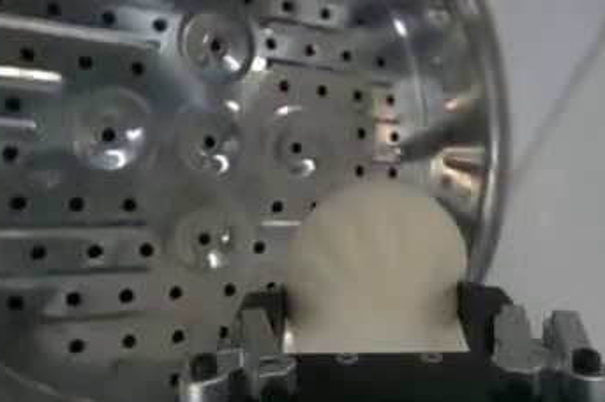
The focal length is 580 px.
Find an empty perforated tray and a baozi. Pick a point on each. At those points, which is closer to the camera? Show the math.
Empty perforated tray: pixel (159, 147), depth ≈ 29.9 cm
Baozi: pixel (374, 267), depth ≈ 23.3 cm
Depths: 23.3 < 29.9
Answer: baozi
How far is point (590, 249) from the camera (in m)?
0.50
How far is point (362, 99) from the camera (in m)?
0.36
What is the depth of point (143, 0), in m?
0.29
